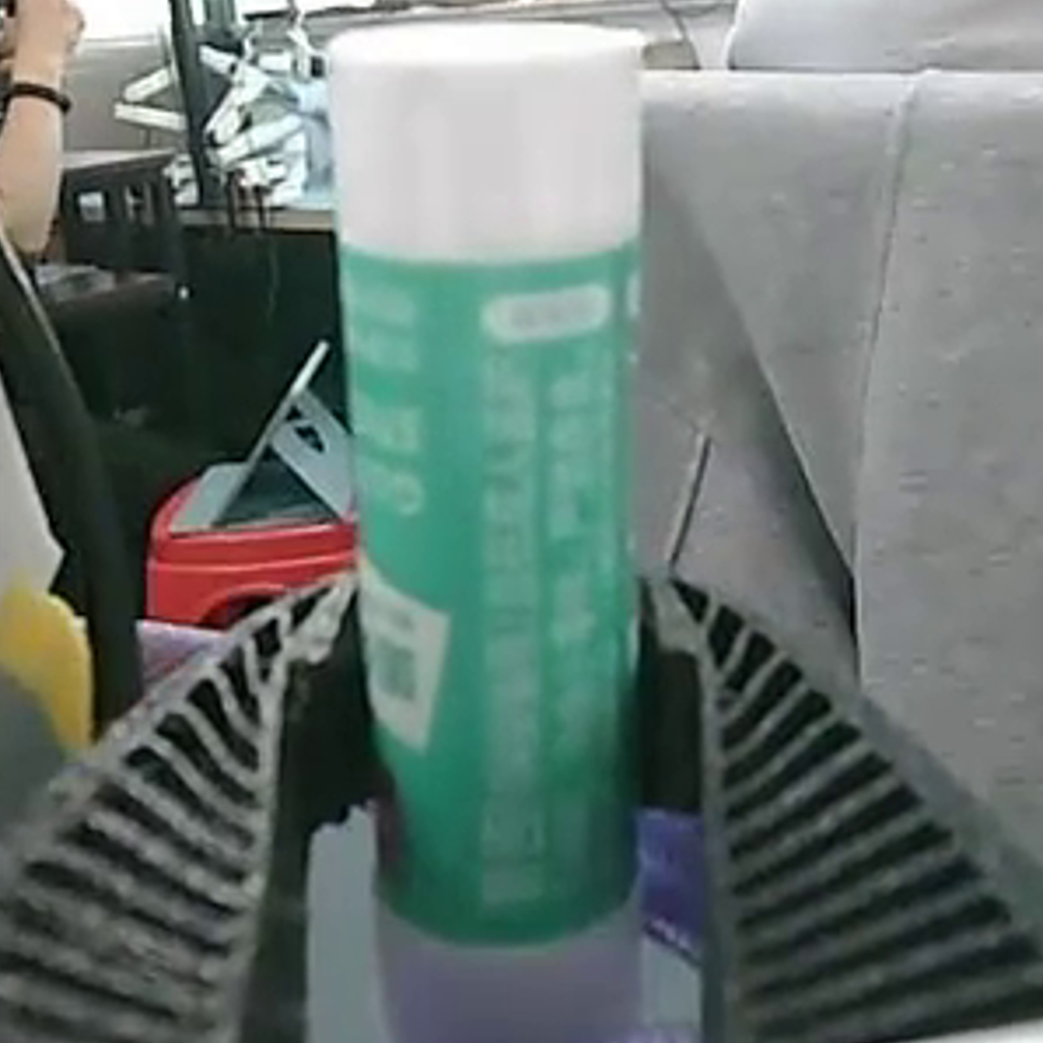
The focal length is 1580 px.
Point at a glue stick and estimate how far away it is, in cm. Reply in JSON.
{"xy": [484, 138], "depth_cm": 10.1}
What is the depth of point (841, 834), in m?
0.097
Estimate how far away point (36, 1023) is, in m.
0.082
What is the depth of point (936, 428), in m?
0.517
